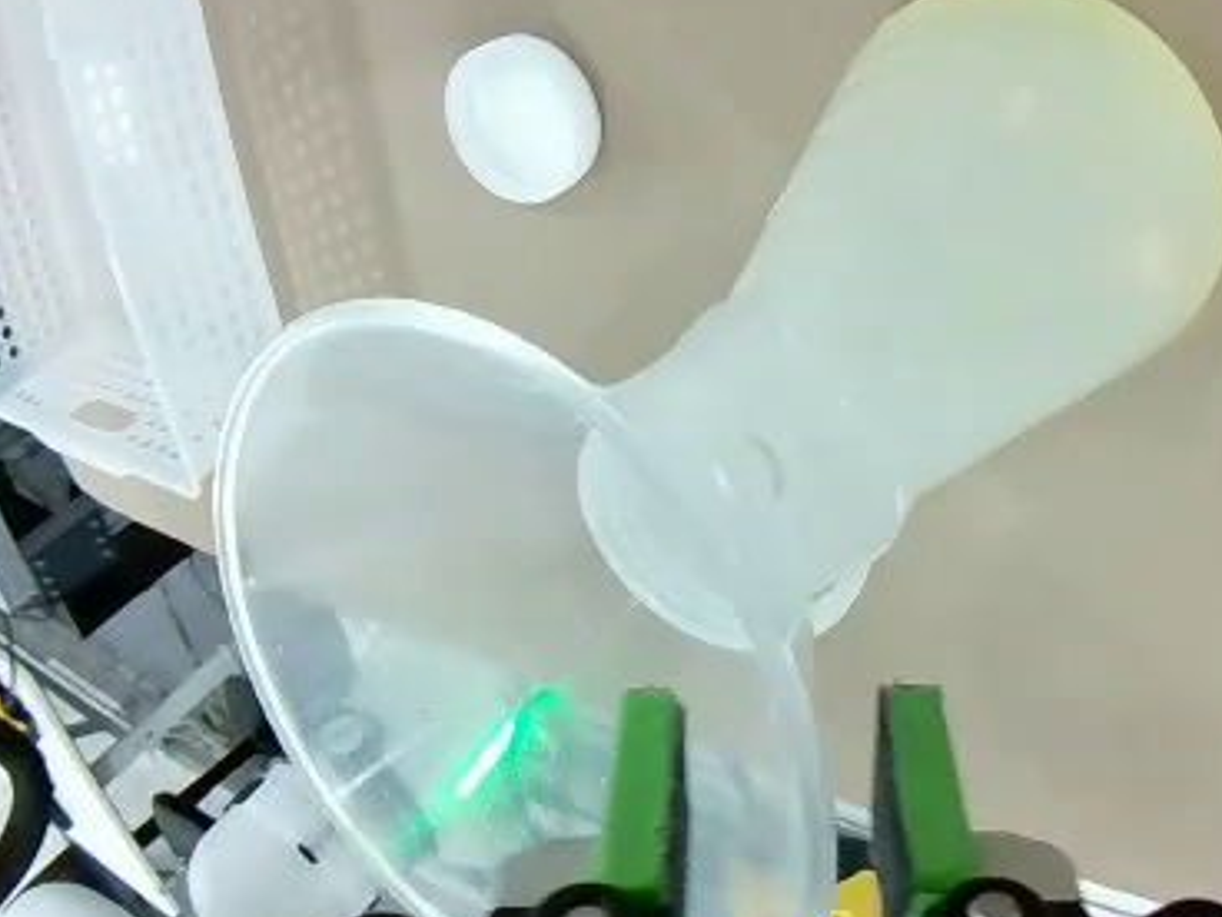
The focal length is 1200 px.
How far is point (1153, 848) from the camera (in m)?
0.396
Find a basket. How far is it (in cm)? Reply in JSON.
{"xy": [8, 167], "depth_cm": 53.2}
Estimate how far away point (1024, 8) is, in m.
0.255
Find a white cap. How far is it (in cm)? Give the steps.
Position in the image: (523, 117)
Edge pixels: (485, 43), (560, 192)
Apparent size = √((560 - 485)² + (192 - 43)²) = 167 px
Actual size ≈ 5.3 cm
Depth = focal length · actual size / apparent size = 1200 · 5.3 / 167 = 38.1 cm
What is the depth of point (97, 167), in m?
0.391
